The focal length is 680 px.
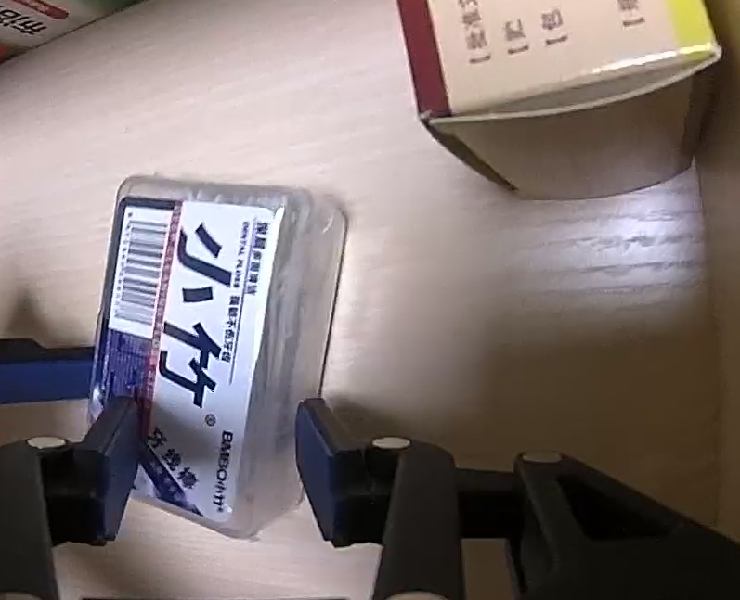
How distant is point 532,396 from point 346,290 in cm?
5.3

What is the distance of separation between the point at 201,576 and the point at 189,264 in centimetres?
10.2

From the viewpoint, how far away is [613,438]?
0.486ft

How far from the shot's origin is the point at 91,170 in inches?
8.17

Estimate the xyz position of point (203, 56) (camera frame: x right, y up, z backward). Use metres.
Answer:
(-0.047, 0.072, -0.192)

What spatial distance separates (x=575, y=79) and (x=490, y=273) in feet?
0.261

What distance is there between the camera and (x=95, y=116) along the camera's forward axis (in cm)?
20.8

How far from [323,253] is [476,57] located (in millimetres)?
79

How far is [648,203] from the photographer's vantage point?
14.6 centimetres

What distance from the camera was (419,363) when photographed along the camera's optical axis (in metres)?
0.166

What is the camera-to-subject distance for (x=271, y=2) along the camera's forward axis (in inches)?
7.21

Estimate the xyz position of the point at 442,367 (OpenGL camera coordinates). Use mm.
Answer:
(17, -16, -164)

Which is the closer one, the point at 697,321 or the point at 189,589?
the point at 697,321

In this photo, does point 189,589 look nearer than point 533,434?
No

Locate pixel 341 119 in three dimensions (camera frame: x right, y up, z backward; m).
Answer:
(-0.007, 0.046, -0.174)

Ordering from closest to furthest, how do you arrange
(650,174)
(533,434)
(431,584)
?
(431,584) → (650,174) → (533,434)

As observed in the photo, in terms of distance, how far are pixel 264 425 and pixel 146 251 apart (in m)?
0.045

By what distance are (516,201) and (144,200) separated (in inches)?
3.31

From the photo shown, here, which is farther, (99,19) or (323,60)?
(99,19)

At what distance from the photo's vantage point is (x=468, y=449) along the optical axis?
16.1cm

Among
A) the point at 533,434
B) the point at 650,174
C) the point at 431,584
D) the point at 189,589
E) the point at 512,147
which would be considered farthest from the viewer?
the point at 189,589

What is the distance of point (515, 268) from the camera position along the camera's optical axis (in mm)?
158

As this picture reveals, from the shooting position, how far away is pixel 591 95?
0.282 ft
